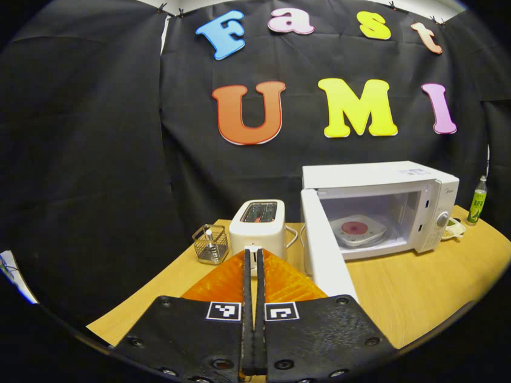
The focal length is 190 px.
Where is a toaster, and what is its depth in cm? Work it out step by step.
Position in the image: (258, 224)
Edges: (229, 238), (285, 236)
Size in pixels = sqrt((285 - 229)^2 + (238 - 236)^2) = 56 px
True size: about 11.8 cm
Distance = focal length * true size / size in pixels = 190 * 11.8 / 56 = 40.0 cm
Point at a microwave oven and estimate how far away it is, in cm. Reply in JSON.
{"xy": [380, 208], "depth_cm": 52.6}
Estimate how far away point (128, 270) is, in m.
0.542
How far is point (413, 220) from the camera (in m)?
0.358
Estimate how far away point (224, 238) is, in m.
0.498
